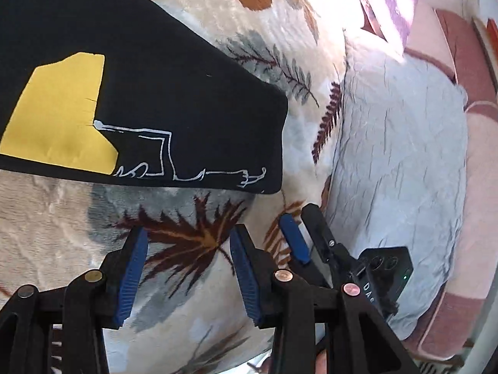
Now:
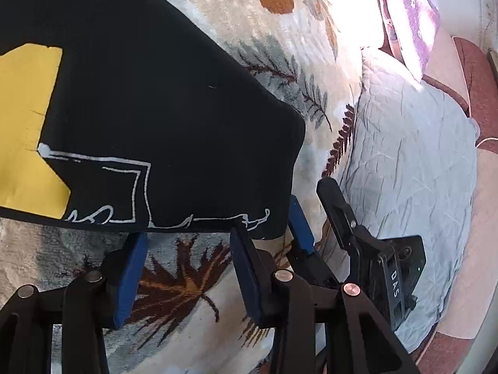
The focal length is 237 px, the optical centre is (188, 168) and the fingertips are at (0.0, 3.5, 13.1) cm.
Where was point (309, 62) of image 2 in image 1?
[290, 48]
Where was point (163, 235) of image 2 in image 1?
[184, 191]
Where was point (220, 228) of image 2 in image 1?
[227, 183]
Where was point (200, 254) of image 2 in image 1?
[214, 210]
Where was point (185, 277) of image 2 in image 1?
[204, 230]
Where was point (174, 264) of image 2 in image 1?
[194, 217]
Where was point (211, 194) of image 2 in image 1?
[215, 155]
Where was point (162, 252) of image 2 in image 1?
[184, 207]
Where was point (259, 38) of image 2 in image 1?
[243, 33]
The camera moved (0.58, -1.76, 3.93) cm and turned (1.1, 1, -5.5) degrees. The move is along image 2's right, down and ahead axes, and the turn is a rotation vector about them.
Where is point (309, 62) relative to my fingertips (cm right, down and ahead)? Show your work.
Same point in image 1: (290, 48)
Lens distortion: significant, but it mostly cancels in the depth
Without the rotation = (290, 48) rotated by (-1.1, -1, 5.5) degrees = (295, 64)
Parallax in x = 295 − 309 = -14 px
Pixels from centre = 295 − 188 = 107 px
Depth = (focal length × move right − pixels from centre × move ahead) / parallax = (237 × 0.58 − 107 × 3.93) / (-14) = (137.46 − 420.51) / (-14) = -283.05 / (-14) = 20.2 cm
Right of the camera ≈ 12.4 cm
Down from the camera ≈ -10.9 cm
From the fingertips = (right, down, depth) − fingertips = (12.4, -10.9, 20.2) − (0.0, 3.5, 13.1) = (12.4, -14.4, 7.1) cm
Would the fingertips close on that exact spot? no
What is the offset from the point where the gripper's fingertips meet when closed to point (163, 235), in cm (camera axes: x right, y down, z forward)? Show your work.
Same point in image 1: (184, 191)
Lens distortion: small
Without the rotation = (184, 191) rotated by (-1.1, -1, 5.5) degrees = (177, 195)
Parallax in y = 195 − 235 = -40 px
Pixels from centre = 195 − 168 = 27 px
Depth = (focal length × move down − pixels from centre × move ahead) / parallax = (237 × (-1.76) − 27 × 3.93) / (-40) = (-417.12 − 106.11) / (-40) = -523.23 / (-40) = 13.1 cm
Right of the camera = (x − centre x) × depth / focal length = (163 − 188) × 13.1 / 237 = -1.4 cm
Down from the camera = (y − centre y) × depth / focal length = (235 − 168) × 13.1 / 237 = 3.7 cm
From the fingertips = (right, down, depth) − fingertips = (-1.4, 3.7, 13.1) − (0.0, 3.5, 13.1) = (-1.4, 0.2, 0.0) cm
Would the fingertips close on that exact spot? yes
